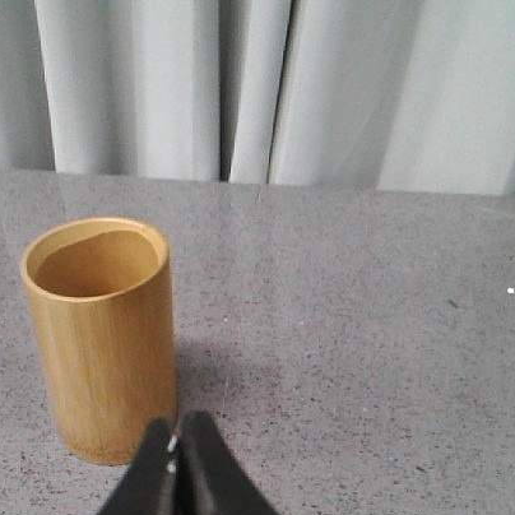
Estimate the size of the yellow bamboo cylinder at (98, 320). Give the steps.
Physical size: about 14.6 cm
Opposite edges: (92, 218), (107, 462)
Size in pixels = sqrt((107 - 92)^2 + (462 - 218)^2) = 244 px
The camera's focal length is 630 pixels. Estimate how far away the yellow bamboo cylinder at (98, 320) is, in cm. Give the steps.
Depth = focal length * physical size / size in pixels = 630 * 14.6 / 244 = 37.7 cm
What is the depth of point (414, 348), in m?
0.459
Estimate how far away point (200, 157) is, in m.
0.674
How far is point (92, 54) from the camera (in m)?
0.645
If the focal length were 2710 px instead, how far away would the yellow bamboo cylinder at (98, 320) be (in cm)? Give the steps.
Depth = focal length * physical size / size in pixels = 2710 * 14.6 / 244 = 162.2 cm
